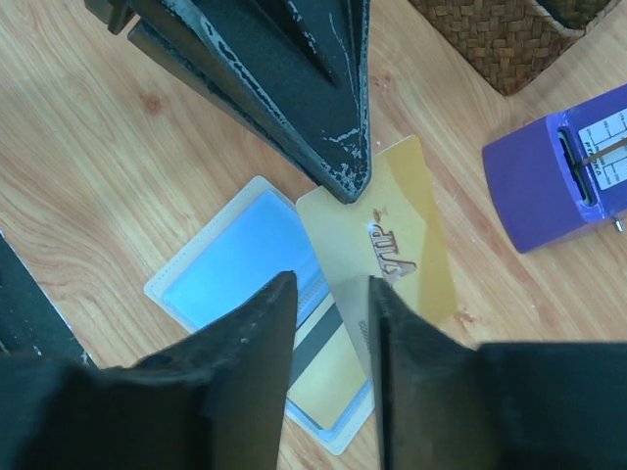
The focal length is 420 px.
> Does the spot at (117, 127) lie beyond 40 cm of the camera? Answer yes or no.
no
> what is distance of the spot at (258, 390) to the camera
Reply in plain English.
The spot at (258, 390) lies at roughly 9.0 cm from the camera.
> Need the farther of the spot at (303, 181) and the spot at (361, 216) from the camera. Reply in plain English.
Between the spot at (361, 216) and the spot at (303, 181), the one that lies farther from the camera is the spot at (303, 181).
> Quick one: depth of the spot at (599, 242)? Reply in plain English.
Looking through the camera, the spot at (599, 242) is about 33.8 cm away.
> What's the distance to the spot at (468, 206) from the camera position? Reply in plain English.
The depth of the spot at (468, 206) is 32.1 cm.
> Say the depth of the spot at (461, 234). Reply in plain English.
The spot at (461, 234) appears at a camera distance of 31.4 cm.
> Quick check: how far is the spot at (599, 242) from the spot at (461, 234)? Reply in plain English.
The spot at (599, 242) and the spot at (461, 234) sit about 13.2 cm from each other.
